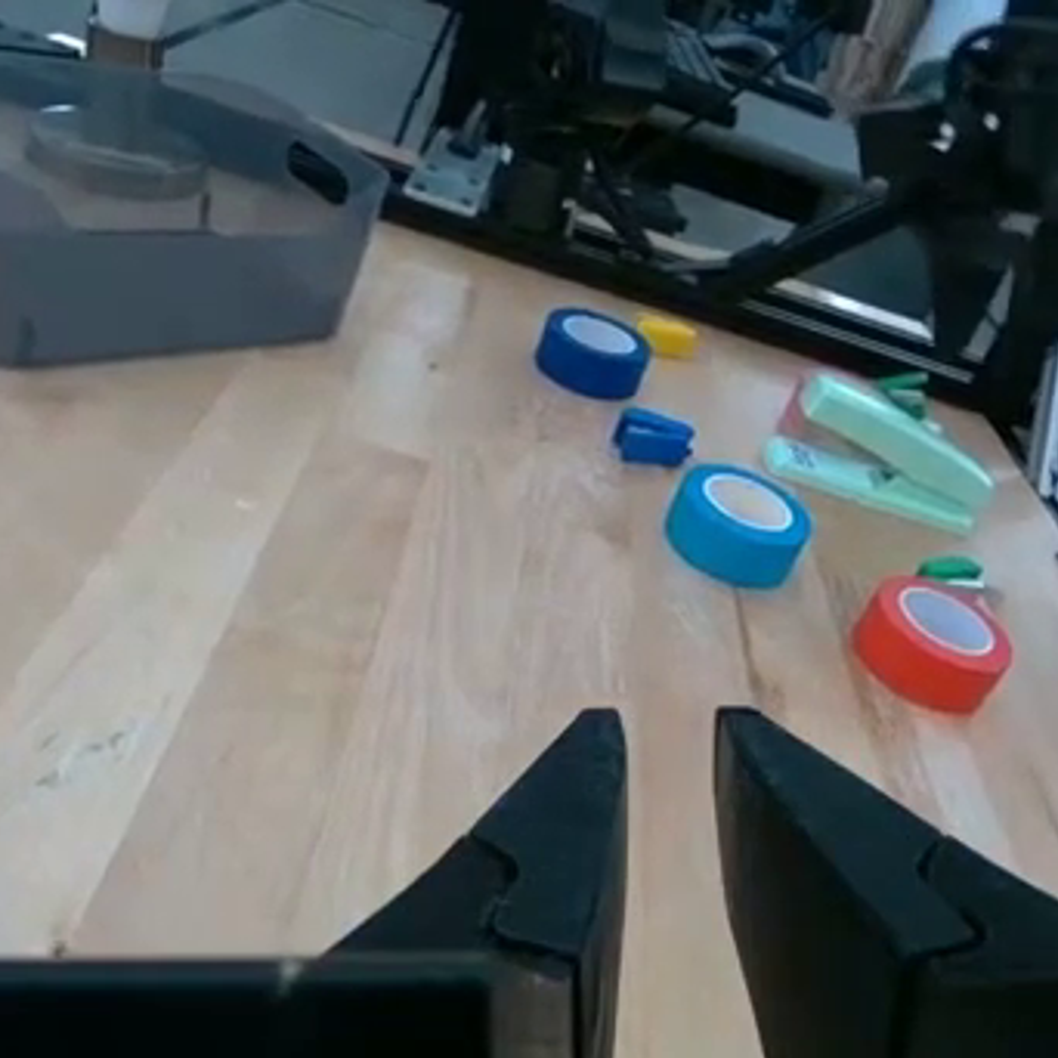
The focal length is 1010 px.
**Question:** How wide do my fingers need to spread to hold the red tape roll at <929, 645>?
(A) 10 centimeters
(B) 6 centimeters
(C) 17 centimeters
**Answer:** B

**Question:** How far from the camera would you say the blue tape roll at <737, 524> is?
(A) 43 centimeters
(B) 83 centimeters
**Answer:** A

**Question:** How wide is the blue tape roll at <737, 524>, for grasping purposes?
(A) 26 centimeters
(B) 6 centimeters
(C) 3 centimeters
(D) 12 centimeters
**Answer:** B

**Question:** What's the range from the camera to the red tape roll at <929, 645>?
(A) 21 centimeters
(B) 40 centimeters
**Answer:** B

